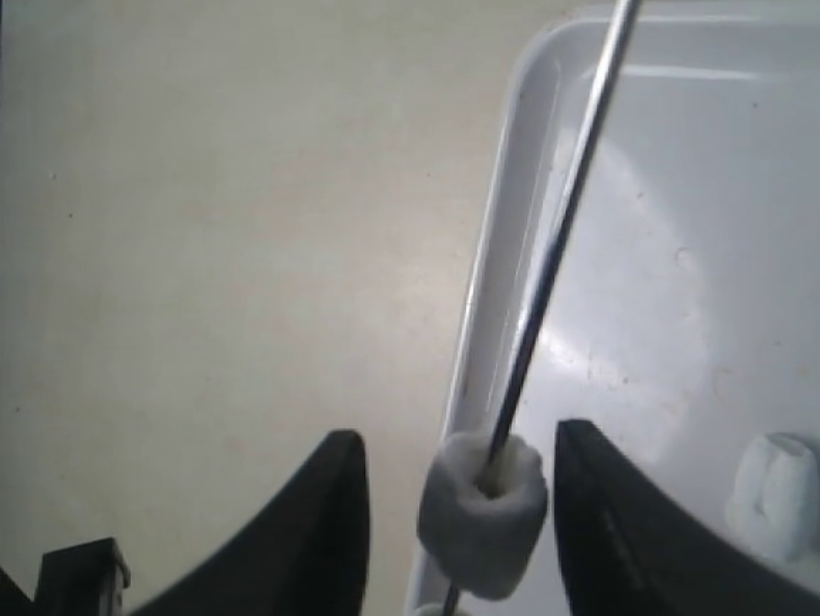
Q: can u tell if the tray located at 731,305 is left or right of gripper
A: right
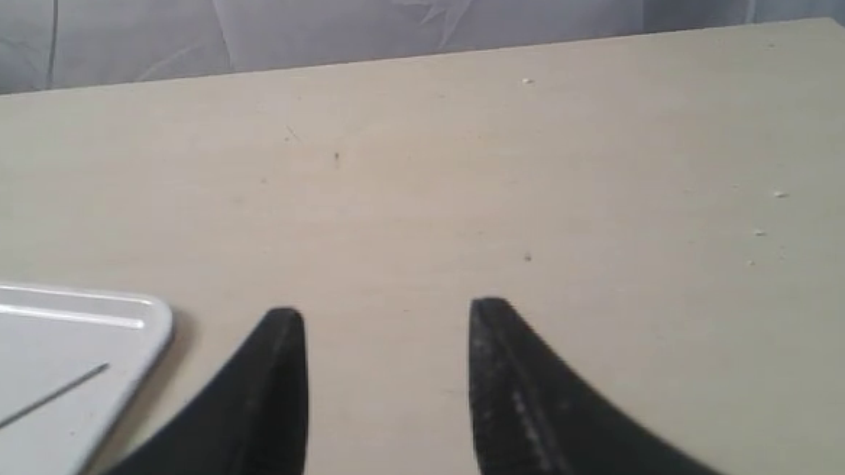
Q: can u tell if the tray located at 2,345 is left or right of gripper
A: left
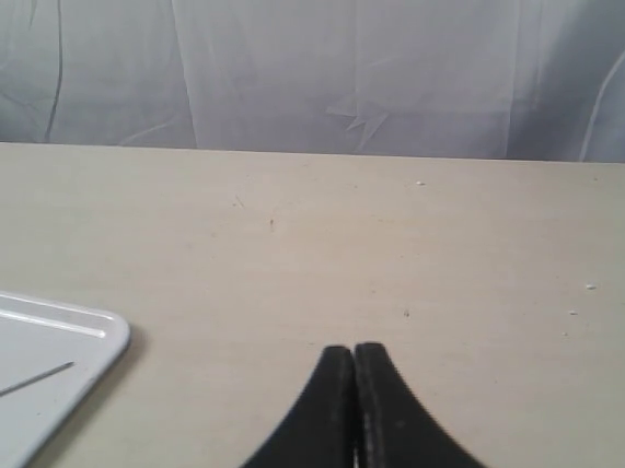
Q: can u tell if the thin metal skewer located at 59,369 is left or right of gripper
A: left
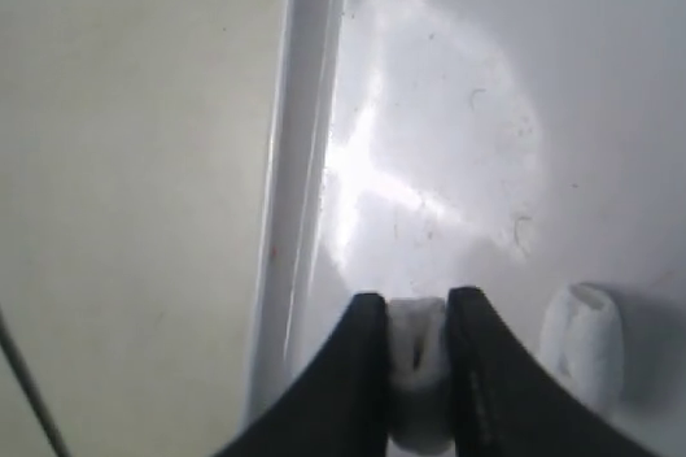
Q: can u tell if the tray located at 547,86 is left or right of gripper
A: right
